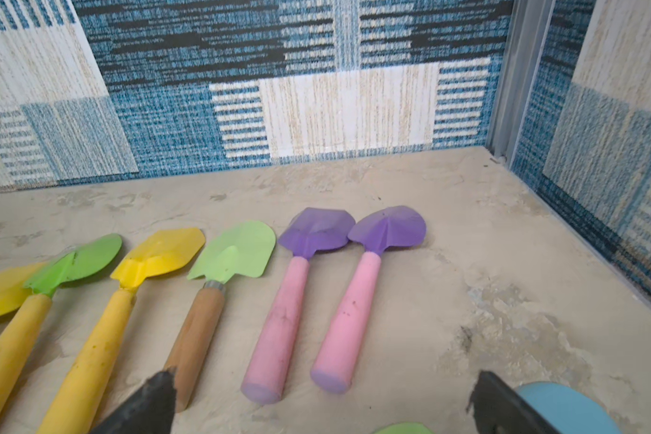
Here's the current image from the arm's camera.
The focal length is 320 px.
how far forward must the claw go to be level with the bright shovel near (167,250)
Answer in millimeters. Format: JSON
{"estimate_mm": 180}
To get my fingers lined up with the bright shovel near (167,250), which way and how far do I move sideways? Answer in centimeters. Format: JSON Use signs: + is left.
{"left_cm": 14.4}
